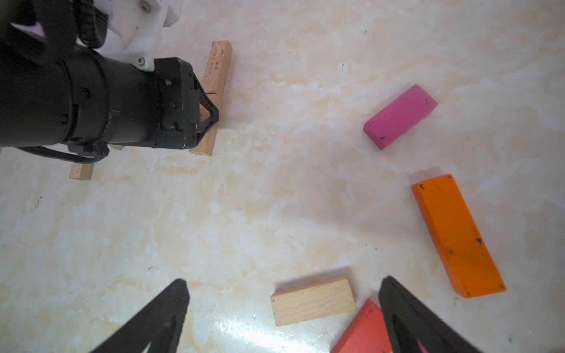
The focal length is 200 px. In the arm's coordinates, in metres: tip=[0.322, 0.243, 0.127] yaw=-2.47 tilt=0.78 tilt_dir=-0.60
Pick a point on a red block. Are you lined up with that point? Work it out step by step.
Red block: at (364, 330)
Spot straight below the gripper: (311, 263)
Gap right in the image ≈ 0.043 m
Gap up in the image ≈ -0.047 m
Image right, in the arm's axes = (cos(yaw), sin(yaw)) = (cos(-2.47), sin(-2.47)) = (-0.783, -0.622)
Image up, in the arm's axes = (-sin(yaw), cos(yaw)) = (0.622, -0.783)
Move = gap right × image right + gap up × image up = 0.043 × (-0.783, -0.622) + (-0.047) × (0.622, -0.783) = (-0.063, 0.010) m
Target = tip + move = (0.322, 0.243) + (-0.063, 0.010) = (0.259, 0.253) m
Length of the move = √((-0.063)² + 0.010²) = 0.064 m
Lined up (within 0.02 m)? 0.064 ≥ 0.02, so no
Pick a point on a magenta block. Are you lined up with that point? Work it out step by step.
Magenta block: at (400, 116)
Spot straight below the gripper: (311, 263)
Gap right in the image ≈ 0.092 m
Gap up in the image ≈ 0.129 m
Image right, in the arm's axes = (cos(yaw), sin(yaw)) = (cos(-2.47), sin(-2.47)) = (-0.783, -0.622)
Image up, in the arm's axes = (-sin(yaw), cos(yaw)) = (0.622, -0.783)
Move = gap right × image right + gap up × image up = 0.092 × (-0.783, -0.622) + 0.129 × (0.622, -0.783) = (0.008, -0.158) m
Target = tip + move = (0.322, 0.243) + (0.008, -0.158) = (0.330, 0.085) m
Length of the move = √(0.008² + (-0.158)²) = 0.158 m
Lined up (within 0.02 m)? 0.158 ≥ 0.02, so no
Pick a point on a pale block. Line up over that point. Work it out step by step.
Pale block: at (313, 301)
Spot straight below the gripper: (311, 263)
Gap right in the image ≈ 0.002 m
Gap up in the image ≈ -0.030 m
Image right, in the arm's axes = (cos(yaw), sin(yaw)) = (cos(-2.47), sin(-2.47)) = (-0.783, -0.622)
Image up, in the arm's axes = (-sin(yaw), cos(yaw)) = (0.622, -0.783)
Move = gap right × image right + gap up × image up = 0.002 × (-0.783, -0.622) + (-0.030) × (0.622, -0.783) = (-0.020, 0.022) m
Target = tip + move = (0.322, 0.243) + (-0.020, 0.022) = (0.302, 0.265) m
Length of the move = √((-0.020)² + 0.022²) = 0.030 m
Lined up before moving (within 0.02 m)? 0.030 ≥ 0.02, so no
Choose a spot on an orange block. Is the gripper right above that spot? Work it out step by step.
Orange block: at (457, 235)
Spot straight below the gripper: (311, 263)
Gap right in the image ≈ 0.121 m
Gap up in the image ≈ 0.025 m
Image right, in the arm's axes = (cos(yaw), sin(yaw)) = (cos(-2.47), sin(-2.47)) = (-0.783, -0.622)
Image up, in the arm's axes = (-sin(yaw), cos(yaw)) = (0.622, -0.783)
Move = gap right × image right + gap up × image up = 0.121 × (-0.783, -0.622) + 0.025 × (0.622, -0.783) = (-0.079, -0.095) m
Target = tip + move = (0.322, 0.243) + (-0.079, -0.095) = (0.243, 0.148) m
Length of the move = √((-0.079)² + (-0.095)²) = 0.124 m
Lined up (within 0.02 m)? 0.124 ≥ 0.02, so no
